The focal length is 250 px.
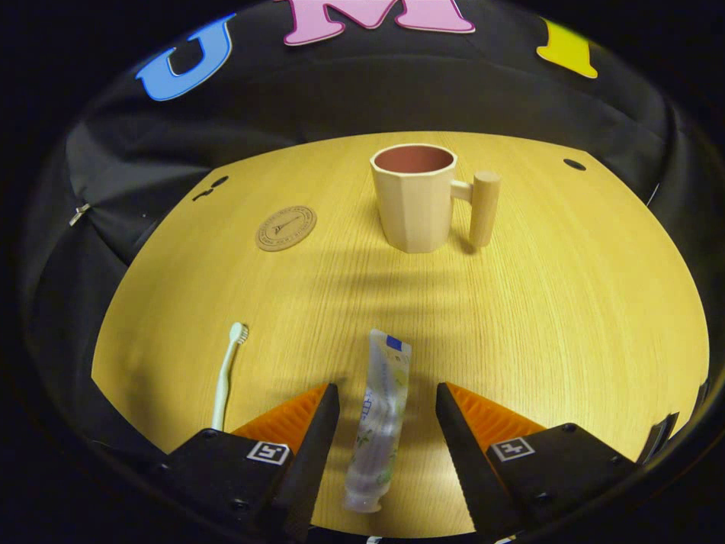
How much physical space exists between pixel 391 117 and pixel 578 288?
1.677ft

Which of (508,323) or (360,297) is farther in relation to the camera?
(360,297)

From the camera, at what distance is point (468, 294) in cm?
19.6

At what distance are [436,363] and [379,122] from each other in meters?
0.547

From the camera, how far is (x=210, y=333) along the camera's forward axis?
220 millimetres

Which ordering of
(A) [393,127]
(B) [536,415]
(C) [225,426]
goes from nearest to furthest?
(B) [536,415], (C) [225,426], (A) [393,127]

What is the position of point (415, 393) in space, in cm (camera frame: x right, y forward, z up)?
(3.7, 15.3, -9.9)

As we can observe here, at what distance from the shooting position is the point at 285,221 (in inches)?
12.45

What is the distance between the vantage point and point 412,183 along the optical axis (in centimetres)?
16.6

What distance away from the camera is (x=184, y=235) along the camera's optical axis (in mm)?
375

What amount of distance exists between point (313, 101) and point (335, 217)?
0.372 metres

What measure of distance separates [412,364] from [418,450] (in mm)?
77

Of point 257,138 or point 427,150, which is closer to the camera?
point 427,150

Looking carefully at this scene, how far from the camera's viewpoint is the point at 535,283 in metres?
0.186

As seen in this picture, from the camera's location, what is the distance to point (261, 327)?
0.702 ft

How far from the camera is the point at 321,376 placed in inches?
6.90

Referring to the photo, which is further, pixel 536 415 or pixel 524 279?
pixel 524 279

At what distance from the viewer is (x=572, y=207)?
23.9 centimetres

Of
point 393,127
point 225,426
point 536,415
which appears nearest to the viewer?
point 536,415

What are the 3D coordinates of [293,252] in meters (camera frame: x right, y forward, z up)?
(-0.078, 0.271, 0.025)

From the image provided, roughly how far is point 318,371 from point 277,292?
10.2 centimetres

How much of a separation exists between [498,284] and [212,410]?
0.993 ft

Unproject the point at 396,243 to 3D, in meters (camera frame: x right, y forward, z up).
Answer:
(0.033, 0.234, 0.032)
